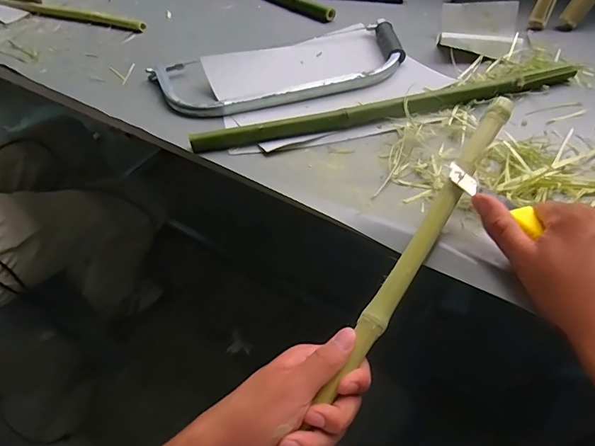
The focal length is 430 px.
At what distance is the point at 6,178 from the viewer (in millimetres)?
958

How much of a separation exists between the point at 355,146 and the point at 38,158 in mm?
839

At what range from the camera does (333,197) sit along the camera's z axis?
43.2 centimetres

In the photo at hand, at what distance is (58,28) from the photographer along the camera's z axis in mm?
814

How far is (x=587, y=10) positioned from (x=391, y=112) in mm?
377

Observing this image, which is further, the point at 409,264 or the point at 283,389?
the point at 409,264

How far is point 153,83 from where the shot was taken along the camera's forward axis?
64.1cm

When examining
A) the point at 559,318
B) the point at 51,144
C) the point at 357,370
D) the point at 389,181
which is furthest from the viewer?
the point at 51,144

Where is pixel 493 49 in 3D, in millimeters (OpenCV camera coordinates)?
(265, -235, 581)

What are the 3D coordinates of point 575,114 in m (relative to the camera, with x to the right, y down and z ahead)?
(0.320, -0.125, 0.495)

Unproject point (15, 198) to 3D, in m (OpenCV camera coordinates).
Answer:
(-0.565, -0.049, 0.861)

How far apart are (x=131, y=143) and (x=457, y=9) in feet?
5.54

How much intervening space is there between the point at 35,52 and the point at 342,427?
0.79 m

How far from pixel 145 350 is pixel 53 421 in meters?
0.27

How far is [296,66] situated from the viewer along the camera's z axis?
24.80 inches

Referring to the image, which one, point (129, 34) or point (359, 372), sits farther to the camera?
point (129, 34)

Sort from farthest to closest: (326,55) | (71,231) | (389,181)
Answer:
(71,231)
(326,55)
(389,181)

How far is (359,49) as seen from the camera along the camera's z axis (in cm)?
66.8

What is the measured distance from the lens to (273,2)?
80.9 cm

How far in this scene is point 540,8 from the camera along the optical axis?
64.0 cm

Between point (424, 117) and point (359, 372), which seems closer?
point (359, 372)

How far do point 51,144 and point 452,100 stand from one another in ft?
2.99

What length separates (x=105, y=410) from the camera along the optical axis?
3.721ft
